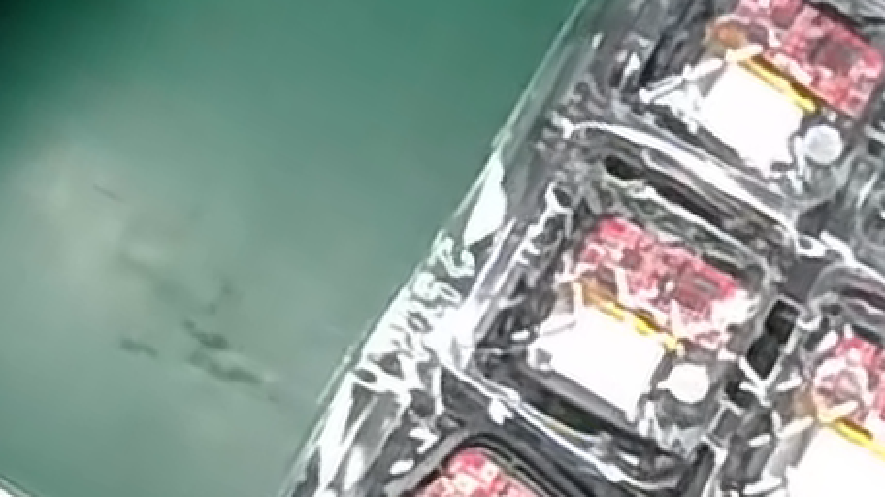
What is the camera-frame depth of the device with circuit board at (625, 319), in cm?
25.0
